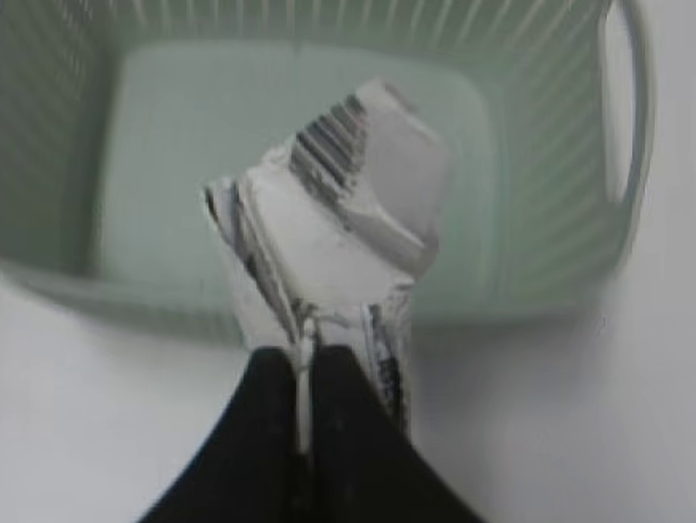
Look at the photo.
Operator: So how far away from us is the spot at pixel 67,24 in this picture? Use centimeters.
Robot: 29.0
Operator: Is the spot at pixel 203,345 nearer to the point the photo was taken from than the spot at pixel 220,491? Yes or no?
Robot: No.
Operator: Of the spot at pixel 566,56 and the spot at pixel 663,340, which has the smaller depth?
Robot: spot at pixel 566,56
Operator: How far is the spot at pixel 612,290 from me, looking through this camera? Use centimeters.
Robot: 31.9
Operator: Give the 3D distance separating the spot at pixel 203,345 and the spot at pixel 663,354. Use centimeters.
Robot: 17.9
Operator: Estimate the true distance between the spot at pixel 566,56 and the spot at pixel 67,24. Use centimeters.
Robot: 18.2
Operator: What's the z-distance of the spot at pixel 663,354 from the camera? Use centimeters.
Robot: 31.3
